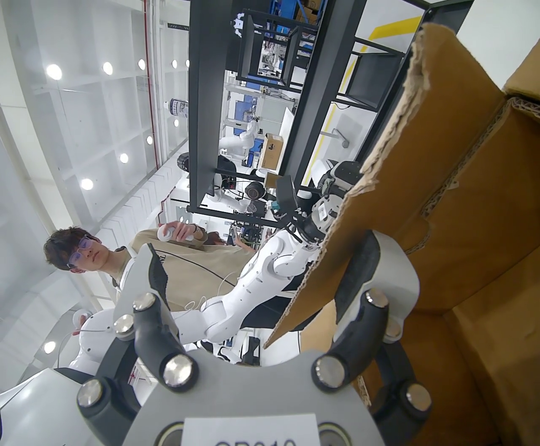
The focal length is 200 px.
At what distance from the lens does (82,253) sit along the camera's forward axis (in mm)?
802

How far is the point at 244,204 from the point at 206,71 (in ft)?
3.60

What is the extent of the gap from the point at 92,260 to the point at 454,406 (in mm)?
1091

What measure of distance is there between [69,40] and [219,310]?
4.79m

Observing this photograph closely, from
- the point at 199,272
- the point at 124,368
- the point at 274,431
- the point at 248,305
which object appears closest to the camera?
the point at 274,431

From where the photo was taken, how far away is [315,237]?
40.5 cm

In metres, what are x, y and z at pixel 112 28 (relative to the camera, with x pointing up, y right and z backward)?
(3.534, -2.772, -3.384)

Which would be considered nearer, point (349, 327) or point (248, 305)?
point (349, 327)

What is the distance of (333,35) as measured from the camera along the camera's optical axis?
451 mm

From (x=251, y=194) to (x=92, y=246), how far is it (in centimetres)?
81.3

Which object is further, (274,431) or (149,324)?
(149,324)

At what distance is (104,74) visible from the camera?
3541 millimetres

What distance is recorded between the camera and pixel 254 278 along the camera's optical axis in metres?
0.50

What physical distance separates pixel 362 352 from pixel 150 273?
90 mm

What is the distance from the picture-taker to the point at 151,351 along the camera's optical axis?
0.206 feet

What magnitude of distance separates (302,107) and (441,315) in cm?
66.4

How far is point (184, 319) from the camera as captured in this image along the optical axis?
552 millimetres

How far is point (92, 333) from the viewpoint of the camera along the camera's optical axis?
39.6 cm

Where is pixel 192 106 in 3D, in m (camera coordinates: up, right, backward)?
(0.274, -0.175, -0.488)

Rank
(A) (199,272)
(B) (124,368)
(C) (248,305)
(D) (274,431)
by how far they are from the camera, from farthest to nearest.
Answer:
1. (A) (199,272)
2. (C) (248,305)
3. (B) (124,368)
4. (D) (274,431)

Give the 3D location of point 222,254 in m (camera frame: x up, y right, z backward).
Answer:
(-0.151, -0.175, -0.874)

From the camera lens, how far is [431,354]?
180mm

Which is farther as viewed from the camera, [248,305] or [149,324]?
[248,305]
